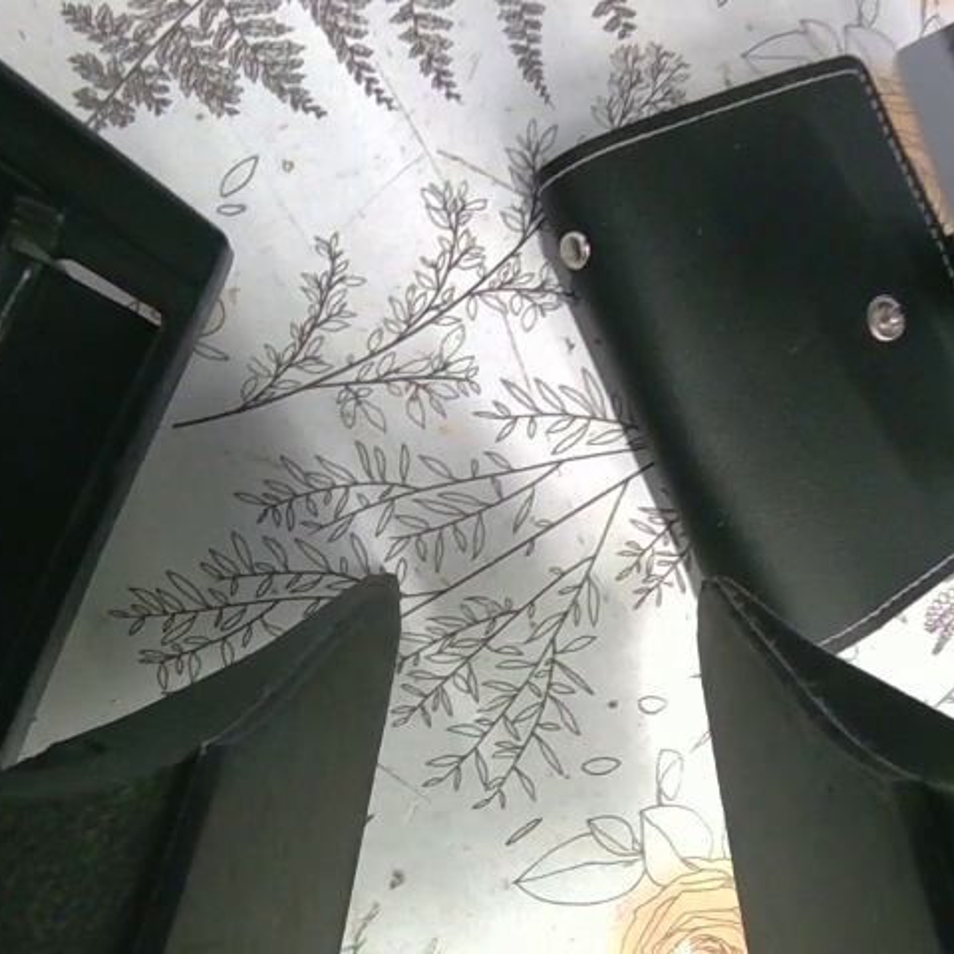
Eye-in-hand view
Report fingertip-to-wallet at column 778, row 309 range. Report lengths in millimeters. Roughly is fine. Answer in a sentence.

The gap between the jaw tips and the wallet at column 778, row 309 is about 69 mm.

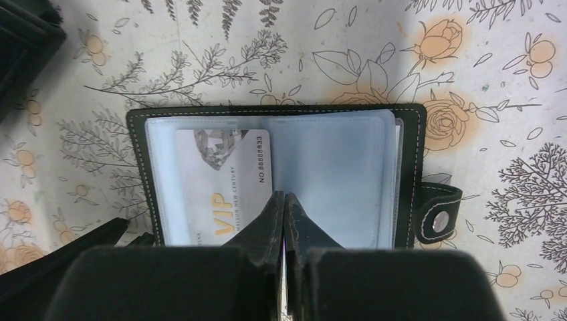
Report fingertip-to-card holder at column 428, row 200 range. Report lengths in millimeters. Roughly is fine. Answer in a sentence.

The gap between the jaw tips and the card holder at column 428, row 200 is about 71 mm.

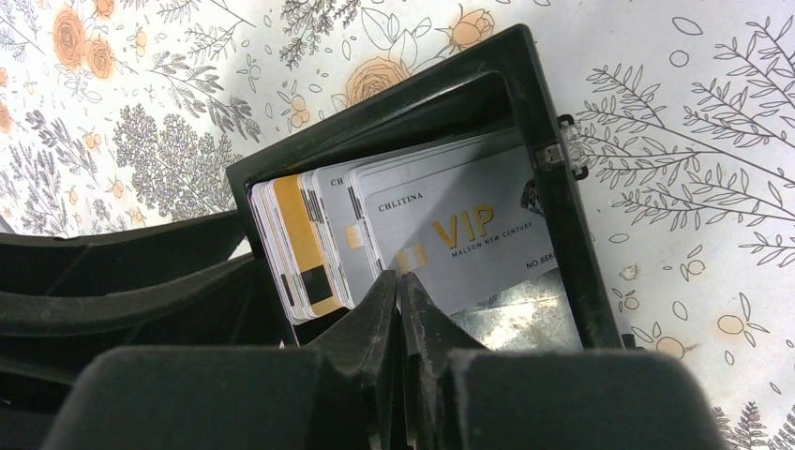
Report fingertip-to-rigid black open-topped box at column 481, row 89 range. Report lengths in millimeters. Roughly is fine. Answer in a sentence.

The gap between the jaw tips and the rigid black open-topped box is about 71 mm.

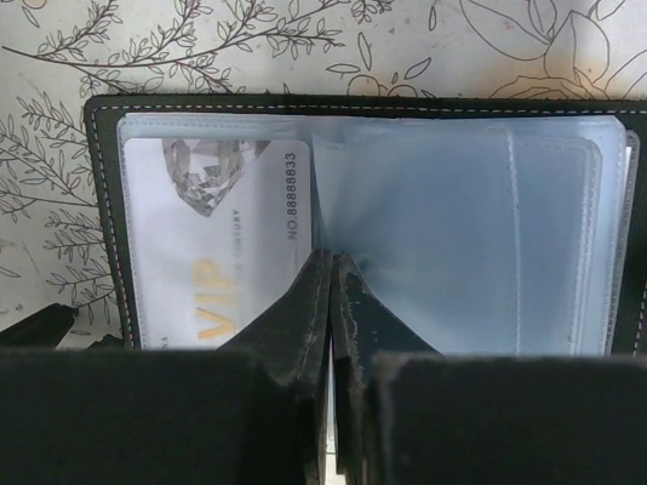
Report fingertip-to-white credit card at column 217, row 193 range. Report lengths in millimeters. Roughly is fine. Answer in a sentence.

The gap between the jaw tips and the white credit card is about 39 mm.

